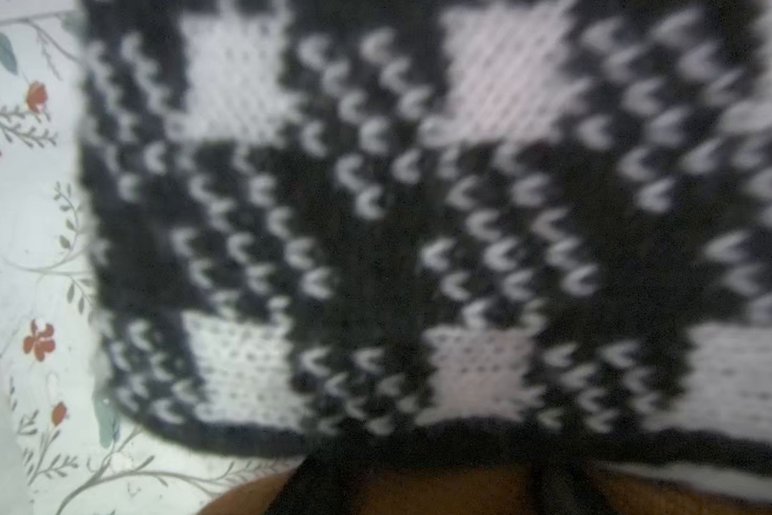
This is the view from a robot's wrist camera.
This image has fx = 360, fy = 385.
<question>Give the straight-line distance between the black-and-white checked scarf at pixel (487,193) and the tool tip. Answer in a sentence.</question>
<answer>The black-and-white checked scarf at pixel (487,193) sits 0.072 m from the gripper's fingertips.</answer>
